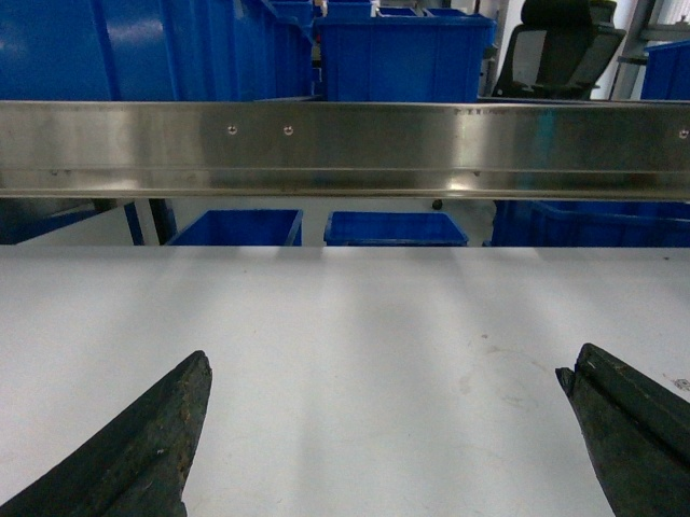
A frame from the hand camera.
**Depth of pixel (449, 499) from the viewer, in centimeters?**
27

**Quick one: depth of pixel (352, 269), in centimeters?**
51

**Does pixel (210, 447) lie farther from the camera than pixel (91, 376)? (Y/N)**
N.

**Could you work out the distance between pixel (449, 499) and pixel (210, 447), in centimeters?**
16

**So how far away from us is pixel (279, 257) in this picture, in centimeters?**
53

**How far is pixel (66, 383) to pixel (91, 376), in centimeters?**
2

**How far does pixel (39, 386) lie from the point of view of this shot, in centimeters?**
35

